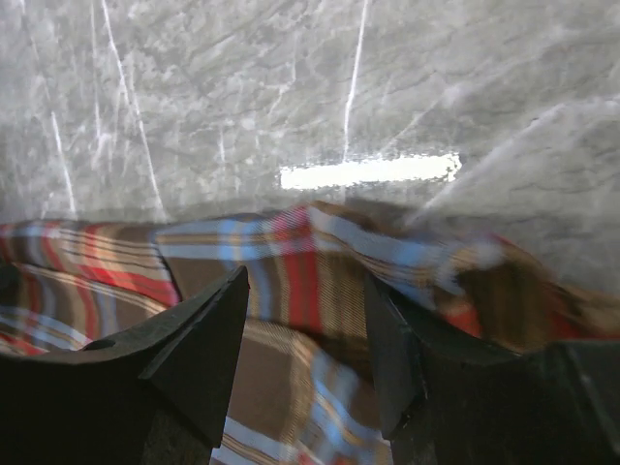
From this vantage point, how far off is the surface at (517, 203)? I'd estimate 134 mm.
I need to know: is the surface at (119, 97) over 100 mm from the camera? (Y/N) Y
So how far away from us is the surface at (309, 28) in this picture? It's 167 mm away.
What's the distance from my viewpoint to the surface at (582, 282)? About 127 mm from the camera.
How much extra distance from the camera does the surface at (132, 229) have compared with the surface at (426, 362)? The surface at (132, 229) is 174 mm farther back.
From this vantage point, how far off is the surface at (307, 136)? It's roughly 176 mm from the lens.
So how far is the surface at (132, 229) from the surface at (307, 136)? That's roughly 134 mm.
